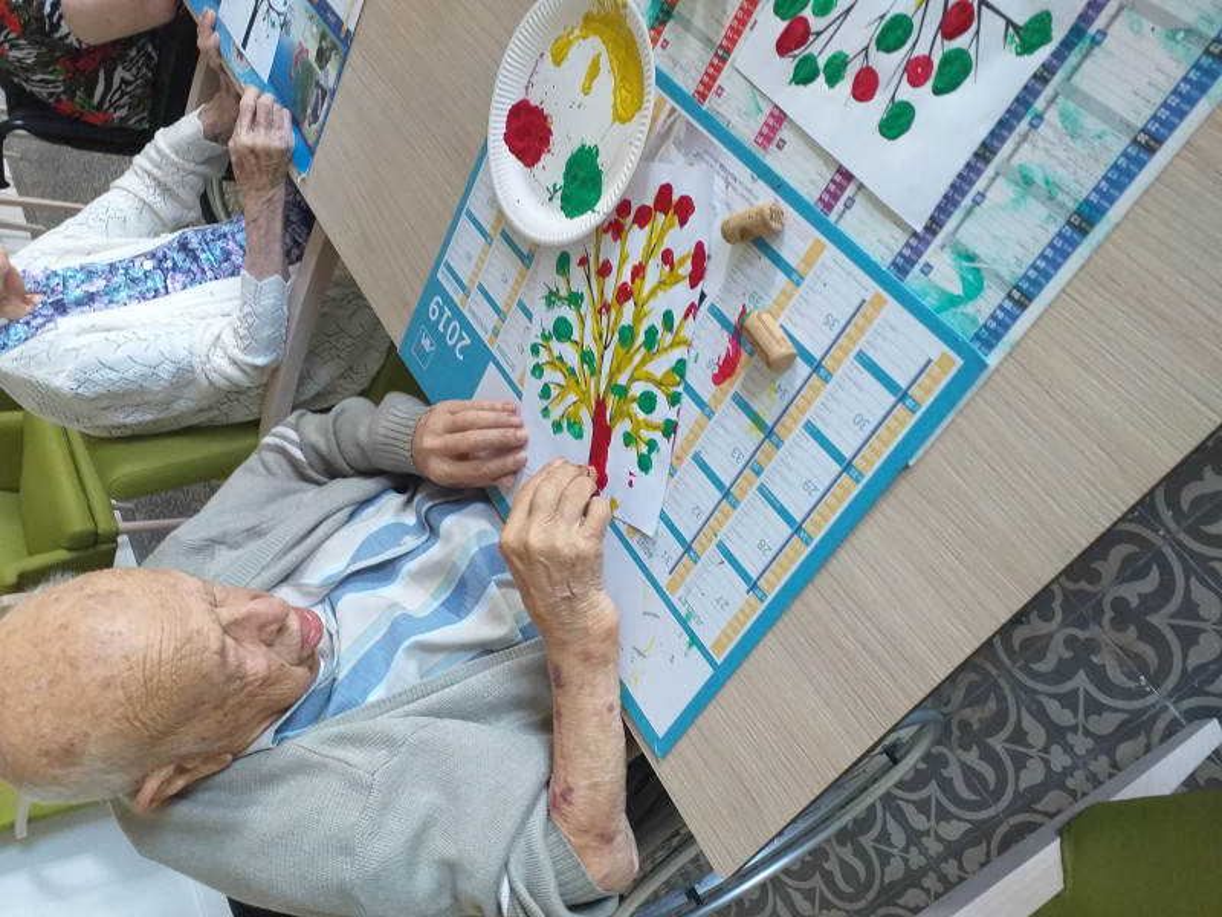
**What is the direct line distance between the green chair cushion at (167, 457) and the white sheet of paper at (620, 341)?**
Approx. 717 mm

